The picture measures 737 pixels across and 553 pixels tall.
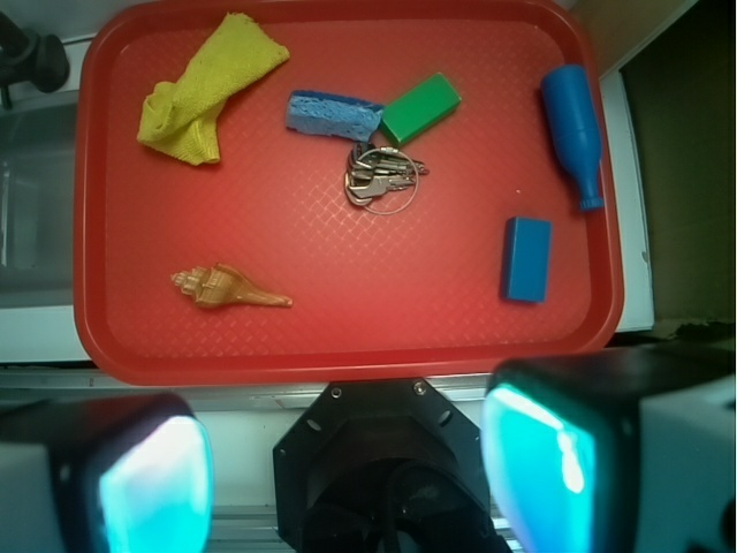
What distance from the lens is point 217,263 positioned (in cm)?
29.0

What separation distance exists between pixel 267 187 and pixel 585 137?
9.60 inches

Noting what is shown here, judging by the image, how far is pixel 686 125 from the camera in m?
0.265

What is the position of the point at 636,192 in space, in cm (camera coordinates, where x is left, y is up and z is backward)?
(-25.0, 7.8, -31.5)

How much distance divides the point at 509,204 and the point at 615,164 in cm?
11.2

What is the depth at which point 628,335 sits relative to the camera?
0.309 m

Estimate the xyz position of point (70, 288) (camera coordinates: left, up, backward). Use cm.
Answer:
(22.6, -0.5, -29.5)

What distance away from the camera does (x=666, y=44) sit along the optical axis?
266mm

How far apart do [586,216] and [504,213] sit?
2.73 inches

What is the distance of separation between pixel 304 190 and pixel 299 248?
0.045 meters

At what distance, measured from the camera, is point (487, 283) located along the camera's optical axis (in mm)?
295

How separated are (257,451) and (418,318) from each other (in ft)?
0.524

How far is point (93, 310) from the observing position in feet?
0.905

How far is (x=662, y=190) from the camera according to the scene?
0.973ft

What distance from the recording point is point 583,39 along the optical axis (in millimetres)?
292

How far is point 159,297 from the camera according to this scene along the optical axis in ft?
0.945

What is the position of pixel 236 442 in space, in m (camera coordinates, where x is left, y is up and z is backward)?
(0.087, -0.123, -0.287)

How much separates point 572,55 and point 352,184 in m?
0.217
